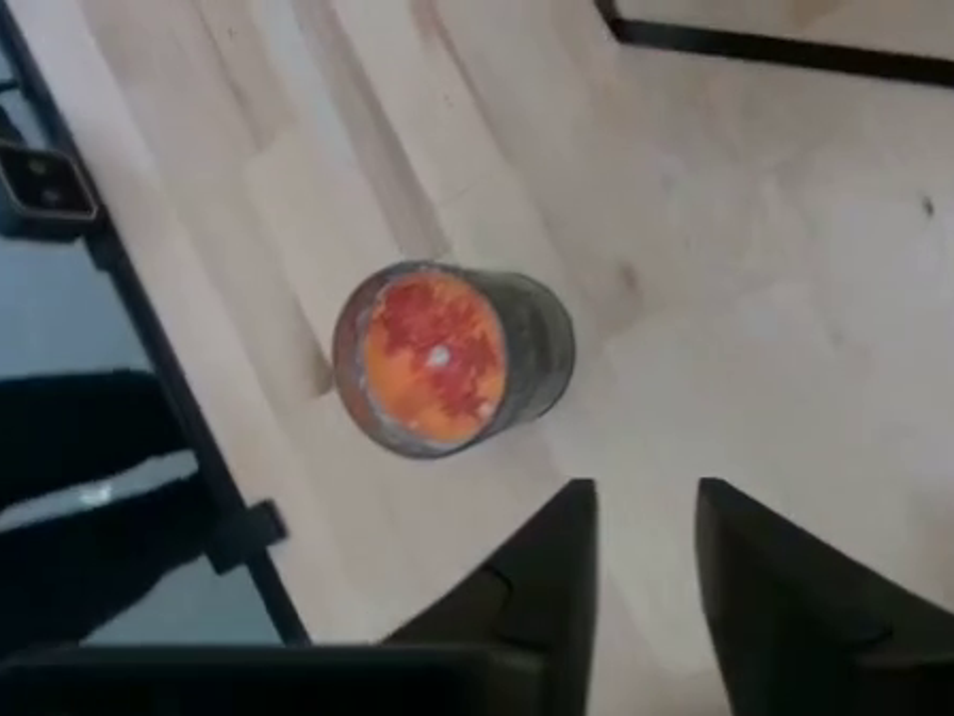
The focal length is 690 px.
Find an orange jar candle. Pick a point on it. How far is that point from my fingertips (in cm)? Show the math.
Where the fingertips would meet: pixel (642, 506), depth ≈ 10.9 cm
Orange jar candle: pixel (452, 352), depth ≈ 26.5 cm
Ahead = object depth - fingertip depth = 26.5 - 10.9 = 15.6 cm
Right of the fingertips ≈ -5.8 cm
Down from the fingertips ≈ -3.3 cm
Straight-line distance = √(ahead² + right² + down²) = √(15.6² + (-5.8)² + (-3.3)²) = 17.0 cm
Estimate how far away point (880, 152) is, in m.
0.290
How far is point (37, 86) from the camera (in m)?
0.414
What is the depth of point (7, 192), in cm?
36.1
